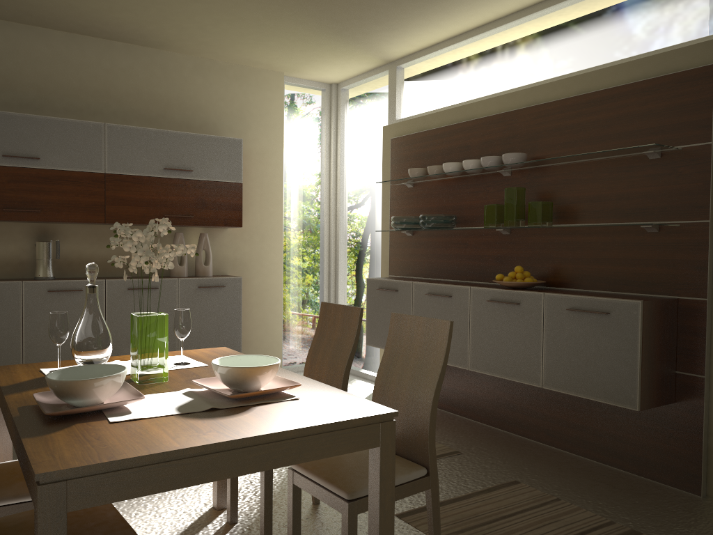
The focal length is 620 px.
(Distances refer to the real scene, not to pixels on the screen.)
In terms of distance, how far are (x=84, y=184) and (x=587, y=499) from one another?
4.08 metres

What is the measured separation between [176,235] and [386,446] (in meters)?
3.90

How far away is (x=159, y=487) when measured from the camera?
151cm

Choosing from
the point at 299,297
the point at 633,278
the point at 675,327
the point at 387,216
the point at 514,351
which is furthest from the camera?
the point at 299,297

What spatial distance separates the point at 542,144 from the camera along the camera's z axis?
4.08 m

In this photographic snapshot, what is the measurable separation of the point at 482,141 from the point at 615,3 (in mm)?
1209

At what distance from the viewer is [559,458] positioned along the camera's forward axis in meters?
3.83

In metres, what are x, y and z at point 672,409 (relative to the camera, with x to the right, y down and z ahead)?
(1.72, 0.78, 3.36)

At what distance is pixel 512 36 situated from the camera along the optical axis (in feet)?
14.8

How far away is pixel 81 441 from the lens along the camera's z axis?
1.58m

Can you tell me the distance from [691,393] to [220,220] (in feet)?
12.4

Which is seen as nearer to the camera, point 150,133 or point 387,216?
point 150,133

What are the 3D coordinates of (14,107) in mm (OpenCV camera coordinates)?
(-2650, -1237, 4781)

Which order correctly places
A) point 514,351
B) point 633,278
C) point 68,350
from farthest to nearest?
point 68,350
point 514,351
point 633,278

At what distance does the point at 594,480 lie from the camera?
3468mm

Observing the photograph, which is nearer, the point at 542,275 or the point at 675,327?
the point at 675,327

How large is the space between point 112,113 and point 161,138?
0.51m

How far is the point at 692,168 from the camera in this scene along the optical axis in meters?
3.27

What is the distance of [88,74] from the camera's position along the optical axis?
5.07 meters

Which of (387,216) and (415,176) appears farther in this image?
(387,216)

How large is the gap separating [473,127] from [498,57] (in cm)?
55

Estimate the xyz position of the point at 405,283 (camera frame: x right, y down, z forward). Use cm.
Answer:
(38, 13, 475)

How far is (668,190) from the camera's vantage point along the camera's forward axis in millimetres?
3375
